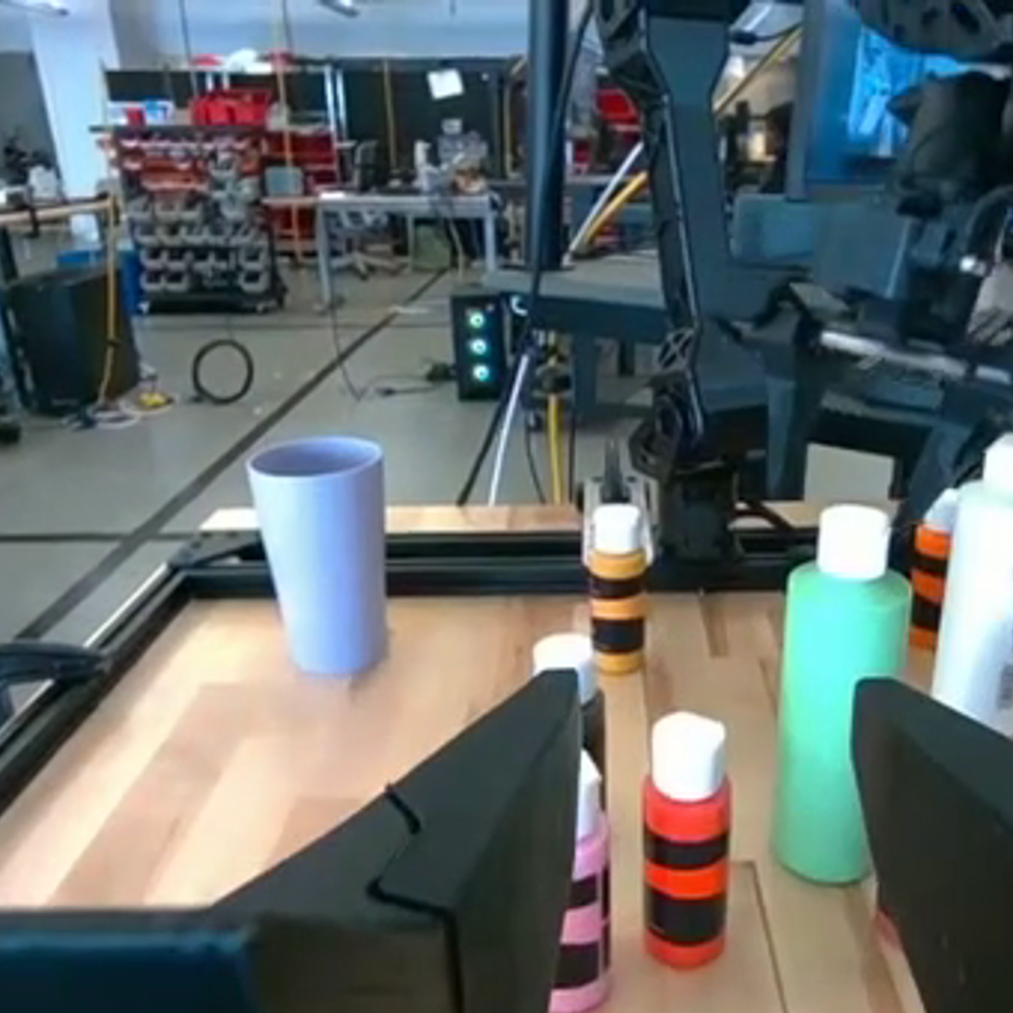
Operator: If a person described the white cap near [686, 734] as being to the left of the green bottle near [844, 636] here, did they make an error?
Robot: No
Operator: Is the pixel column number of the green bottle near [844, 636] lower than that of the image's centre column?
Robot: No
